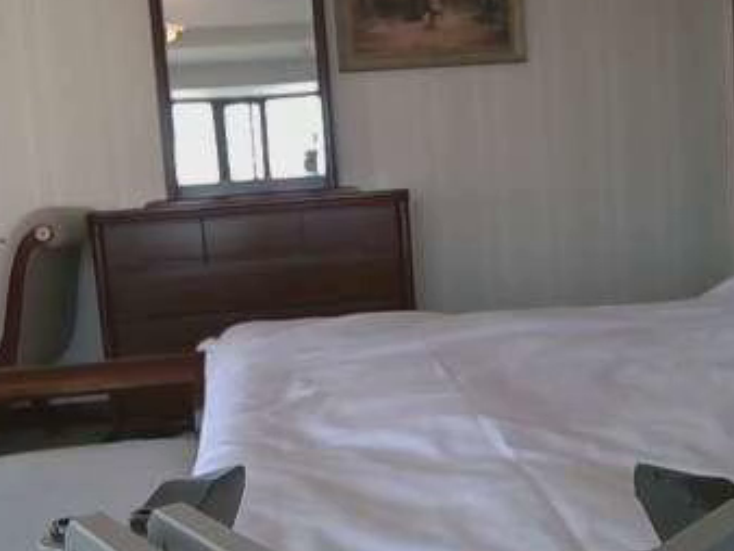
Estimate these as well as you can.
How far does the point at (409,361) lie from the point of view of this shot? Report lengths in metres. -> 1.210 m.
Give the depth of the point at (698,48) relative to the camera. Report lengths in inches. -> 147.0 in.
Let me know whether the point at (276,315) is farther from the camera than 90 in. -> Yes.
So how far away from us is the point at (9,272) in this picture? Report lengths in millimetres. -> 2797 mm.
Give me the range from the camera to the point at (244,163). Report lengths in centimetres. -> 353.1 cm.
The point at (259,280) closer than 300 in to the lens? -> Yes.
